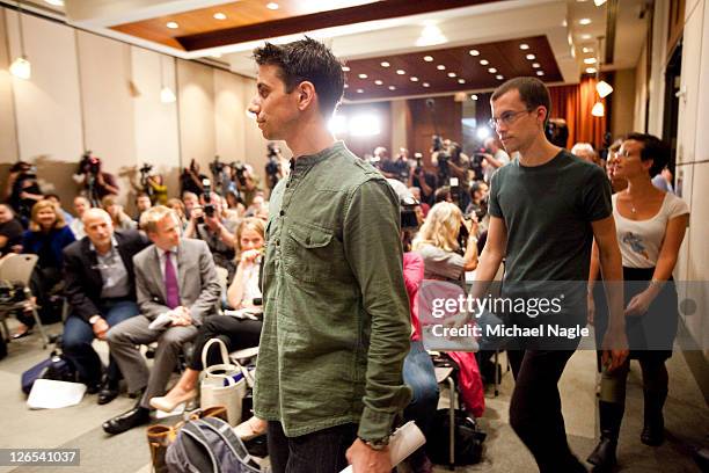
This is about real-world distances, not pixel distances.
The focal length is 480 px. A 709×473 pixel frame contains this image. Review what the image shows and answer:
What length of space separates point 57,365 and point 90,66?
6.17 metres

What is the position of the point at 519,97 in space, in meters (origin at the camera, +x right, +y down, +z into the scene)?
(0.54, -0.45, 1.56)

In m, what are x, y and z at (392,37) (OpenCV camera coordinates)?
(0.60, -3.16, 7.64)

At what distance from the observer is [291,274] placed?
102 cm

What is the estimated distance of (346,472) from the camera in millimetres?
915

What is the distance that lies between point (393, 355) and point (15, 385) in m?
3.52

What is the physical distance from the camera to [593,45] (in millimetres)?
6055

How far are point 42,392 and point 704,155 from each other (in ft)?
14.2

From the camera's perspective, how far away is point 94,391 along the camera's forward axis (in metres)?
3.20

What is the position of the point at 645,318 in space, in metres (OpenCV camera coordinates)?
(1.27, 0.36, 2.10)

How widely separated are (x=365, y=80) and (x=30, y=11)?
233 inches

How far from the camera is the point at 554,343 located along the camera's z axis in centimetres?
153

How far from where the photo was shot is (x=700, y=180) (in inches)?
118

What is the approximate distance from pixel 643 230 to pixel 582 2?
3.45m

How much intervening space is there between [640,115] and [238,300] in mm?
6018

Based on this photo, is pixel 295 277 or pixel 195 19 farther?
pixel 195 19

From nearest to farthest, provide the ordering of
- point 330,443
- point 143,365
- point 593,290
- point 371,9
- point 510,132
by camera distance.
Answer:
point 330,443
point 510,132
point 593,290
point 143,365
point 371,9

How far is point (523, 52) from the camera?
311 inches

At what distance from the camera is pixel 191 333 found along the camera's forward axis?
2965 mm

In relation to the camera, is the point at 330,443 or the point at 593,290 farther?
the point at 593,290

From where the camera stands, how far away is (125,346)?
117 inches

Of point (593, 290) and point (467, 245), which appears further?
point (467, 245)

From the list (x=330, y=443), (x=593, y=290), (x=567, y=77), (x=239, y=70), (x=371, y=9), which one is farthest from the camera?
(x=239, y=70)
